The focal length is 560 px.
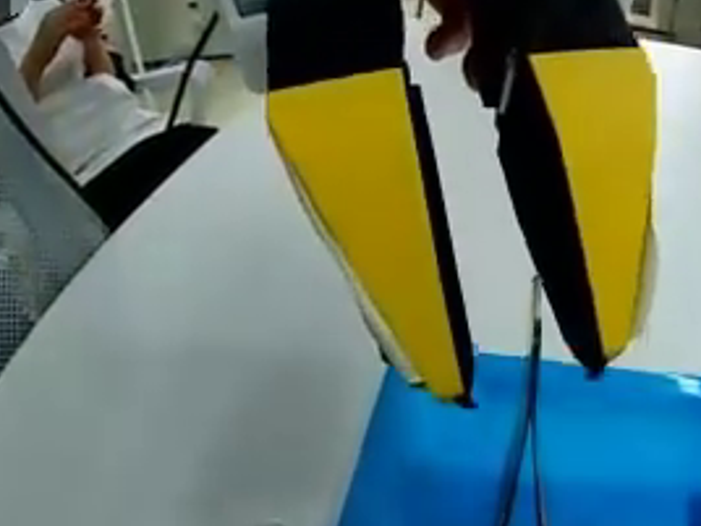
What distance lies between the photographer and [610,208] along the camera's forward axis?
2.78 inches

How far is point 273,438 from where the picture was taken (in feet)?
0.654

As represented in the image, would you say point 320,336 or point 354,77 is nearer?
point 354,77

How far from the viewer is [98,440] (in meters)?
0.209

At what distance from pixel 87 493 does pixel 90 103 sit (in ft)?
2.646

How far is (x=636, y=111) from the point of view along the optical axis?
7.4 cm

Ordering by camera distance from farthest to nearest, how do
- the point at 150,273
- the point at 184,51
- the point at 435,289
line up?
the point at 184,51
the point at 150,273
the point at 435,289

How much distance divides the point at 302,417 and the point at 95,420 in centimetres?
9.7

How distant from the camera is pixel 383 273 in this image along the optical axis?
73 millimetres

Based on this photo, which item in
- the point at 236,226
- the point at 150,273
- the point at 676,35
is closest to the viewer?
the point at 150,273

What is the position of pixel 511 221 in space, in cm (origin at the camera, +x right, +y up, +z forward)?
(8.5, 2.3, 28.6)

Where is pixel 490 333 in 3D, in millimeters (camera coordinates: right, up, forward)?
(58, -30, 225)

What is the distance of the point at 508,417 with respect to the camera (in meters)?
0.150

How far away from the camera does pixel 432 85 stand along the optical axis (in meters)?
0.459

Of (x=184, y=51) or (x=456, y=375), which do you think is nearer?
(x=456, y=375)

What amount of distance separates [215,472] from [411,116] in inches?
6.31

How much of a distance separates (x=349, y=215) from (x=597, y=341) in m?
0.039

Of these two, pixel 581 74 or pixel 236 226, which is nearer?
pixel 581 74

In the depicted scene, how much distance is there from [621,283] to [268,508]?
0.150 meters

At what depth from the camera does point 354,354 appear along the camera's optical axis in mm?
226

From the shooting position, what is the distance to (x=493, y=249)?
26.9 cm

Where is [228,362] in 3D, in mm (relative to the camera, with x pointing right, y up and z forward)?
(-54, -41, 233)

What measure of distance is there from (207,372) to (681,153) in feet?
1.092
